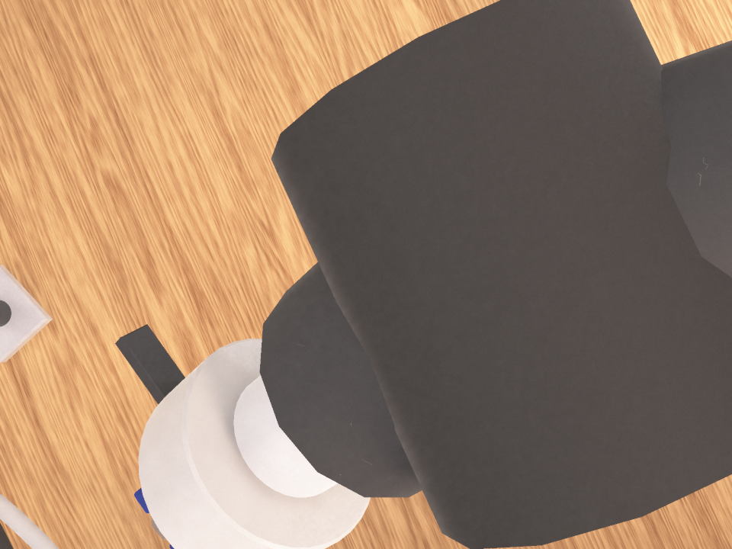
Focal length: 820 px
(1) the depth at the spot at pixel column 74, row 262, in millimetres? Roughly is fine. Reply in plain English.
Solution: The picture puts the spot at pixel column 74, row 262 at a depth of 679 millimetres.
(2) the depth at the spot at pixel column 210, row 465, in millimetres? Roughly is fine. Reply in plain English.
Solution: The picture puts the spot at pixel column 210, row 465 at a depth of 251 millimetres.
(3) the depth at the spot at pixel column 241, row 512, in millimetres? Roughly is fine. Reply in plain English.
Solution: The picture puts the spot at pixel column 241, row 512 at a depth of 250 millimetres.
